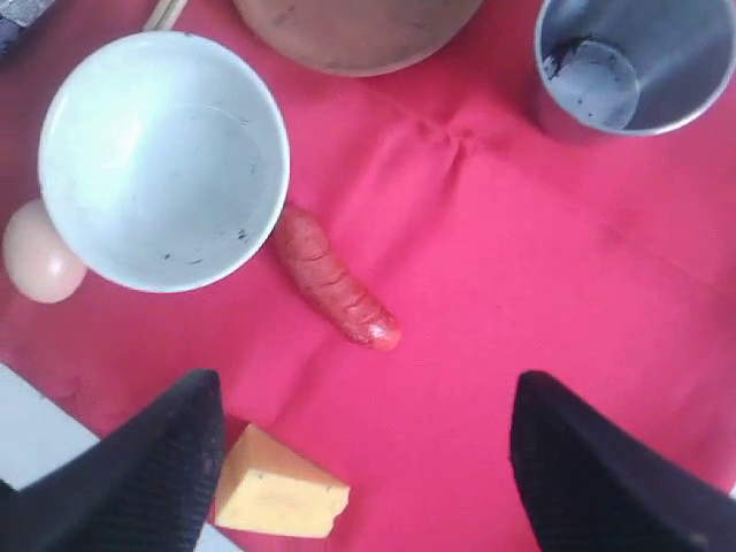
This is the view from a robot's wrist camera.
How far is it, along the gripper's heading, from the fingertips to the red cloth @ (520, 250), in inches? 7.4 in
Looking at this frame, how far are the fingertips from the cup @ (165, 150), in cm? 25.2 cm
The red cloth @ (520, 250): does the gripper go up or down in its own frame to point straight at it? down
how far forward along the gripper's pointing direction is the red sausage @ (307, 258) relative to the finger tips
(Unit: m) 0.178 m
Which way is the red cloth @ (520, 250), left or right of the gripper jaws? right
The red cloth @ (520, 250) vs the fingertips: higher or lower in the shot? higher
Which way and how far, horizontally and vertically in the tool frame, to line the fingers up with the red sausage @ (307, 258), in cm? left: 3.0 cm and down: 3.3 cm
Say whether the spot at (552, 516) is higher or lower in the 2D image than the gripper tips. lower
